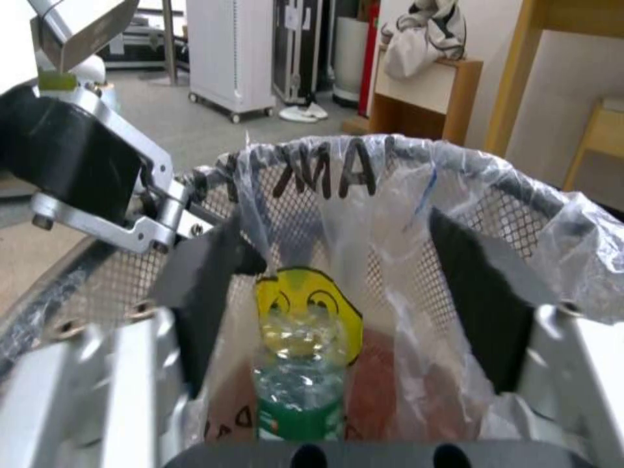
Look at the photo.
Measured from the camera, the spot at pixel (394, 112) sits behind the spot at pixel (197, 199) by 1.5 metres.
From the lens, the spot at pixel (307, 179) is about 0.2 metres away.
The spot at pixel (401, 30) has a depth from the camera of 1.5 metres.
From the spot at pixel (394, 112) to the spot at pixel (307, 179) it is 1.6 metres.
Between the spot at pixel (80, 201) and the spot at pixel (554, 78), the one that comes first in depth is the spot at pixel (80, 201).
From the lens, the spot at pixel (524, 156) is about 1.6 metres away.
